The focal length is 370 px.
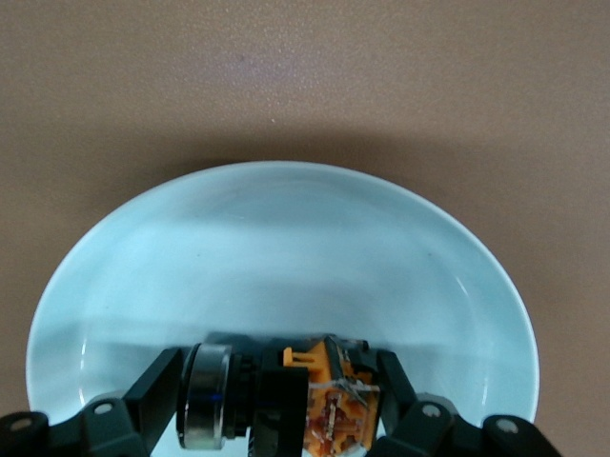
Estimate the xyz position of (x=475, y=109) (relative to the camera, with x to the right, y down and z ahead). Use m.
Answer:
(0.056, -0.040, 0.123)

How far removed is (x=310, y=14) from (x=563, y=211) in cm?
11.2

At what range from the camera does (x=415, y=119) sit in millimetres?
124

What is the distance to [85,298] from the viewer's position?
5.23 inches

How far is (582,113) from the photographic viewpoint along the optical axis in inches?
4.83

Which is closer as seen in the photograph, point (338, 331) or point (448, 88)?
point (448, 88)

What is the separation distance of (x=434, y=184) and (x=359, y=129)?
0.033 meters

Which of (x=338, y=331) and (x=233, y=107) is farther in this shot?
(x=338, y=331)

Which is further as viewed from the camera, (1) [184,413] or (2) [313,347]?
(2) [313,347]

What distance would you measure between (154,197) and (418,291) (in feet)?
0.323

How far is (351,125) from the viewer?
0.408ft

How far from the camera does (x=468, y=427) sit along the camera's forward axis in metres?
0.107

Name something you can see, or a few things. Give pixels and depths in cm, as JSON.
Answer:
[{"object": "orange switch", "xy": [329, 400], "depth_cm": 12.0}]

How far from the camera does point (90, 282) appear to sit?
0.130 meters

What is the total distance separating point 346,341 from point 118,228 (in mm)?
92

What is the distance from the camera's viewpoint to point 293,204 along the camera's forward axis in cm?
12.7

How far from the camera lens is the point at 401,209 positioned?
120 mm

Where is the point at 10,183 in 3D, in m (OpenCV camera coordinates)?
(-0.105, -0.017, 0.130)
